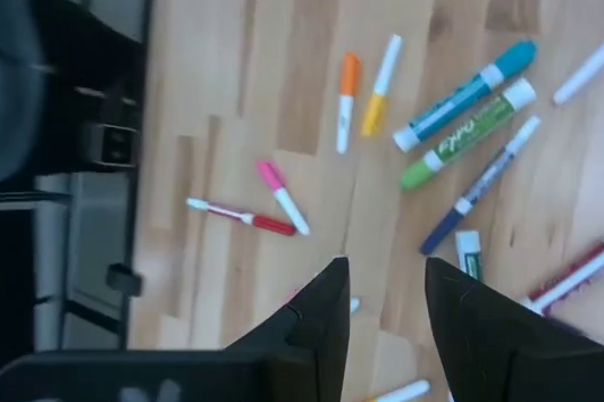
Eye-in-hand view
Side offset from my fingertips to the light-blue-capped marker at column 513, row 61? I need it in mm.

right 107 millimeters

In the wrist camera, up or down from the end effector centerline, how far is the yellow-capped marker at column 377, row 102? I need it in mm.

up 28 millimeters

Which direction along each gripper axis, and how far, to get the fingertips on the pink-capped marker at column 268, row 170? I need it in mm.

left 93 millimeters / down 39 millimeters / forward 253 millimeters

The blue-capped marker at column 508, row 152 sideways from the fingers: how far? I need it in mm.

right 107 millimeters

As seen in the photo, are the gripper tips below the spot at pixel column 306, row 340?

no

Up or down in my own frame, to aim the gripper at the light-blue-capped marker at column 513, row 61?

up

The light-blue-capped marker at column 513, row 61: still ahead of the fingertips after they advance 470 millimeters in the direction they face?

no

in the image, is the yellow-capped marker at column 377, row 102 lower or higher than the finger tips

higher

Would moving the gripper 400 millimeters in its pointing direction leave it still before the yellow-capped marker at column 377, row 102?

no

